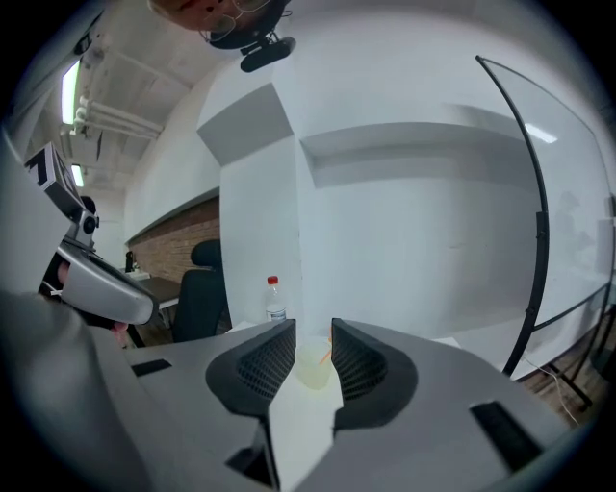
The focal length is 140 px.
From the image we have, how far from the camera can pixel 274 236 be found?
474mm

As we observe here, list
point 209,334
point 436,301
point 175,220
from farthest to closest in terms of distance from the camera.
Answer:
point 175,220
point 209,334
point 436,301

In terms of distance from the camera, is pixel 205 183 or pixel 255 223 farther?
pixel 205 183

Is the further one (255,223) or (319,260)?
(319,260)

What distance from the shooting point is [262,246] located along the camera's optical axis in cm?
49.4

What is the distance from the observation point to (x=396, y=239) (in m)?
0.502

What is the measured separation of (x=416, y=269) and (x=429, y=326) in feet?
0.866

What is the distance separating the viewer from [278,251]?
47.1cm

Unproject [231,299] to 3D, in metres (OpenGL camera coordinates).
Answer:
(-0.345, -0.233, -0.571)

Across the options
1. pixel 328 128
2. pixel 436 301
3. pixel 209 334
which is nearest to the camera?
pixel 328 128

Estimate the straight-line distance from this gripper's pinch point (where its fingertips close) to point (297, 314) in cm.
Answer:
39.7

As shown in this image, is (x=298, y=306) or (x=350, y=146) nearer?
(x=298, y=306)

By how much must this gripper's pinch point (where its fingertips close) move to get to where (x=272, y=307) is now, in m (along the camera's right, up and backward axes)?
(-0.101, -0.123, -0.289)

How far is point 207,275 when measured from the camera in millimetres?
730

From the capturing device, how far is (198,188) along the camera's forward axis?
27.00 inches

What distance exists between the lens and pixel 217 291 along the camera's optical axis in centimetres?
66.0

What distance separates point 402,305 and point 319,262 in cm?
38.1

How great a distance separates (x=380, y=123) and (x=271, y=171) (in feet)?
1.316

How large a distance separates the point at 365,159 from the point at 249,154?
0.464 m

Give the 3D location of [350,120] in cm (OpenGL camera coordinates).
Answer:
(13.5, 41.9, -38.6)

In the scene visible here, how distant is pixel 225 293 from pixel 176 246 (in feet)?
2.951

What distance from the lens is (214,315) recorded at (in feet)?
1.981

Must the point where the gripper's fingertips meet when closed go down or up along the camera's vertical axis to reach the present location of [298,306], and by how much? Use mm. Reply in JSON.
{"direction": "down", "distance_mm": 144}

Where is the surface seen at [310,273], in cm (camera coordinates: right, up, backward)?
(0.0, -9.5, -50.0)

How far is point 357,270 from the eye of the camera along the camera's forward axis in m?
0.556

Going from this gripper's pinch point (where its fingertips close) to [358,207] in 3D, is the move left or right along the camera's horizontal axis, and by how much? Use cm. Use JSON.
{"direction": "right", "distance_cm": 19.6}

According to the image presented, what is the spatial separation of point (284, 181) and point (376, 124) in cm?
36.3
